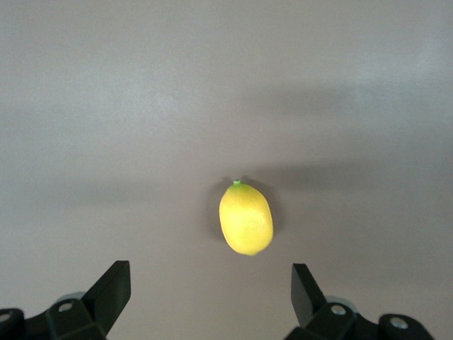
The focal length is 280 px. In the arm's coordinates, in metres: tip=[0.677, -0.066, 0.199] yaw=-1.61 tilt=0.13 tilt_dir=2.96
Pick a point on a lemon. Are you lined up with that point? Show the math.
Lemon: pixel (244, 212)
Where the gripper would land: (222, 195)
Error right in the picture ≈ 0.025 m
Error up in the picture ≈ -0.012 m
Picture right, in the arm's axes = (cos(yaw), sin(yaw)) = (cos(-1.61), sin(-1.61)) = (-0.039, -0.999)
Picture up, in the arm's axes = (-sin(yaw), cos(yaw)) = (0.999, -0.039)
Move = error right × picture right + error up × picture up = 0.025 × (-0.039, -0.999) + (-0.012) × (0.999, -0.039) = (-0.013, -0.025) m
Goal = tip + move = (0.677, -0.066) + (-0.013, -0.025) = (0.664, -0.091) m
Length of the move = √((-0.013)² + (-0.025)²) = 0.028 m
Lined up (within 0.02 m)? 0.028 ≥ 0.02, so no
